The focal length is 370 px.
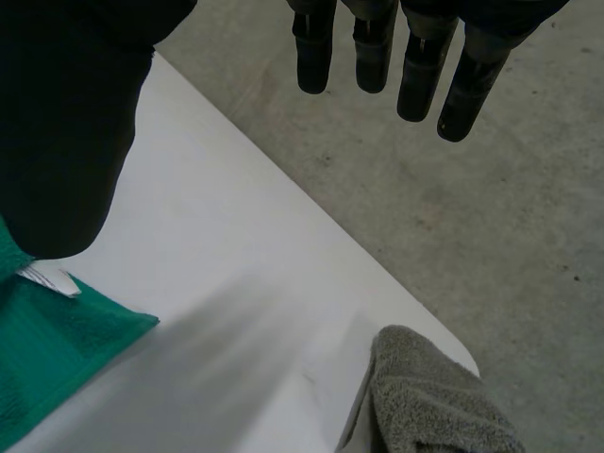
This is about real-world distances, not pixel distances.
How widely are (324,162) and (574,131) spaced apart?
1.288 feet

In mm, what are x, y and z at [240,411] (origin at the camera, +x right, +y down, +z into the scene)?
(-42, 135, 266)

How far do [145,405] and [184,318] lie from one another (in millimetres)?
77

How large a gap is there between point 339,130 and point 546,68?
0.327 meters

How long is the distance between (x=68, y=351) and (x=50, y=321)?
0.023 m

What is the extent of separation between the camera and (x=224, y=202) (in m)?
0.474

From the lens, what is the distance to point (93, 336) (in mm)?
236

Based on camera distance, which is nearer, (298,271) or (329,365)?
(329,365)

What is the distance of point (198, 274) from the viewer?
343 mm

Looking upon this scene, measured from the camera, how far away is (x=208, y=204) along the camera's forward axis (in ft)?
1.456

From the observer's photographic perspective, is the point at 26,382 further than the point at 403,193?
No

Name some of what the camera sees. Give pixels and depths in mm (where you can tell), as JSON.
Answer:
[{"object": "green cloth", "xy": [47, 363], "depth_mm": 209}, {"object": "grey towel", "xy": [434, 406]}]

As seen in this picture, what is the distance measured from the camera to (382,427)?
290 mm

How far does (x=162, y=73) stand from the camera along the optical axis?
2.284ft

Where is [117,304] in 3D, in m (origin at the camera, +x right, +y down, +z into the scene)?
(-0.130, 0.058, 0.264)

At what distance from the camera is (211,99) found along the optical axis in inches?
29.85

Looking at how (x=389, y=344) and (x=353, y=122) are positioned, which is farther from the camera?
(x=353, y=122)

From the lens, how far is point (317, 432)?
29.6cm
